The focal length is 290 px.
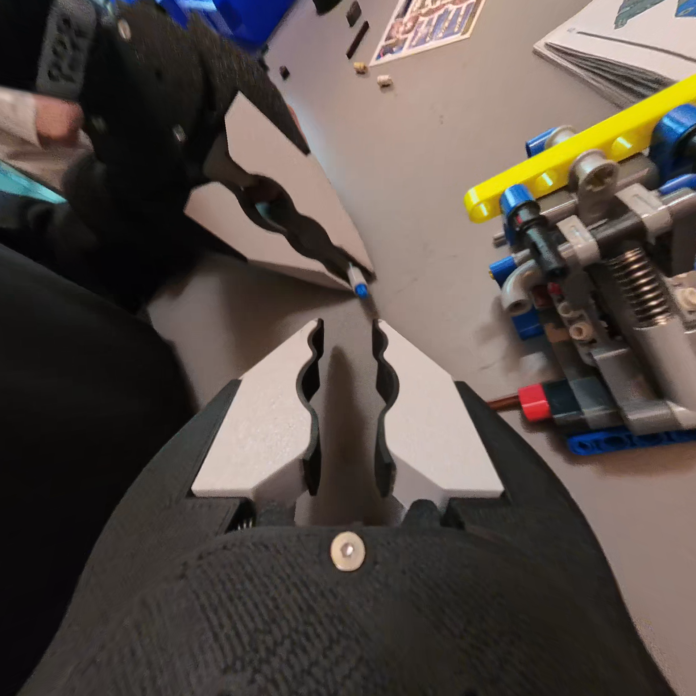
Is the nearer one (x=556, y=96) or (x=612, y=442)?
(x=612, y=442)

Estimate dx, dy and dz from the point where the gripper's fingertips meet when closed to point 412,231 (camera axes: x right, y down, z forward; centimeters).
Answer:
(3.7, -5.2, 1.3)

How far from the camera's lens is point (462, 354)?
0.133 meters

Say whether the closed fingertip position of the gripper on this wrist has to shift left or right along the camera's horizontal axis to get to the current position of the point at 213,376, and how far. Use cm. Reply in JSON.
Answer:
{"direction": "left", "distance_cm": 10.2}

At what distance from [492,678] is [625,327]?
85 millimetres

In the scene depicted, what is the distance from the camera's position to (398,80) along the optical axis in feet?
0.682

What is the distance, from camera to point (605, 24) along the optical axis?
0.134 m

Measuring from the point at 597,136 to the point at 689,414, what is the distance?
0.225 feet

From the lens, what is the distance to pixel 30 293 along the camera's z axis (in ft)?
0.617

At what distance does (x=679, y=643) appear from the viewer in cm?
8.2

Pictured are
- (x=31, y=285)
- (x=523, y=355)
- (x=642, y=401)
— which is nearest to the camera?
(x=642, y=401)

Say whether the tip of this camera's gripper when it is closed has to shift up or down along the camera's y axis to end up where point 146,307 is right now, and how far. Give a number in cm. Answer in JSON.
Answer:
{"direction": "up", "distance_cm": 2.8}

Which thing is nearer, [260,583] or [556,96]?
[260,583]

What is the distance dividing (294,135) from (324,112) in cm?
14.4

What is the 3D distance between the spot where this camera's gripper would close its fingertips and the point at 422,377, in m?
0.067

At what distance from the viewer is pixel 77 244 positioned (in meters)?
0.242

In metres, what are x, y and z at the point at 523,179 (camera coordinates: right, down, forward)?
(0.046, -0.044, 0.077)

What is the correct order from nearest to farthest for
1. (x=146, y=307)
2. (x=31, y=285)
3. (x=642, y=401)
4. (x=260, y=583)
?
1. (x=260, y=583)
2. (x=642, y=401)
3. (x=31, y=285)
4. (x=146, y=307)

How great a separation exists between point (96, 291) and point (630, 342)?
0.368m

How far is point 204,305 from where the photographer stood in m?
0.254

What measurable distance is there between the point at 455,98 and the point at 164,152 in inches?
6.61

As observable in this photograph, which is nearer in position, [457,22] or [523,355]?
[523,355]

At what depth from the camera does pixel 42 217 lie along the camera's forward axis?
0.769 ft

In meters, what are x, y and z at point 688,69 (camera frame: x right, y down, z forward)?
(0.121, -0.099, 0.104)

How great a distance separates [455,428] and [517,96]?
0.605 ft

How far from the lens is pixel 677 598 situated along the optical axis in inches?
3.31

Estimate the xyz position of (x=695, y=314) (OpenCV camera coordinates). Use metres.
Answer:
(0.094, -0.009, 0.079)
